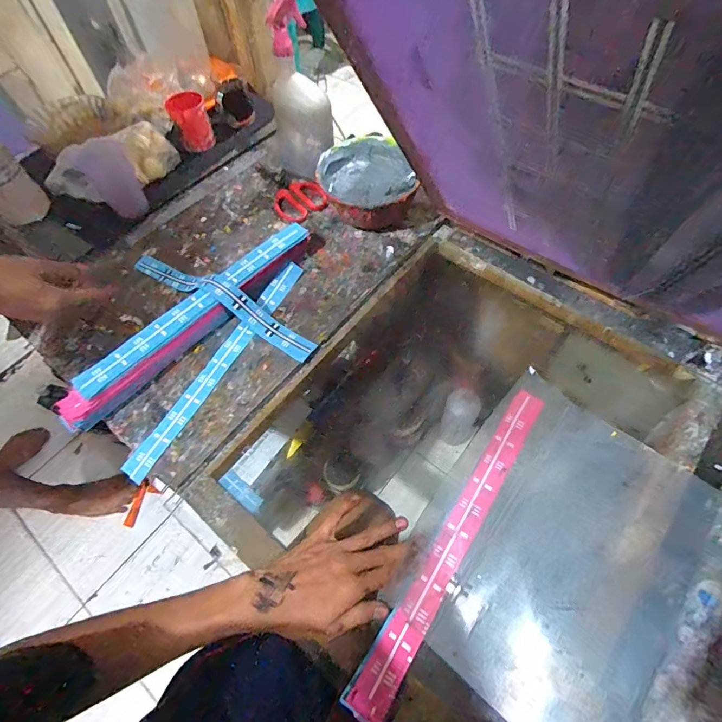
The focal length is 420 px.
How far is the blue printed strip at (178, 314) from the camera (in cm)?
60.9
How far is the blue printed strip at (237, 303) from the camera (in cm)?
63.8
